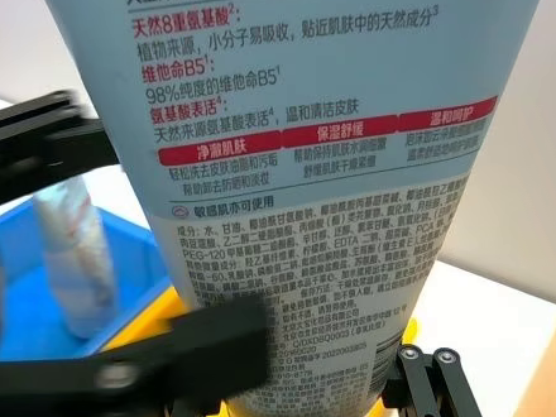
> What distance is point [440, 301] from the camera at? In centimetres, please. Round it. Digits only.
48
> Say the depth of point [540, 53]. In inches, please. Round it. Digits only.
16
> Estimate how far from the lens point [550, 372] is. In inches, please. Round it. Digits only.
12
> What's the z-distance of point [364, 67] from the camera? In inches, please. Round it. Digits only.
3
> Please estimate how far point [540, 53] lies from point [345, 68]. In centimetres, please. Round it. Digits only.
40
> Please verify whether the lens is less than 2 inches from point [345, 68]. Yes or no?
No.
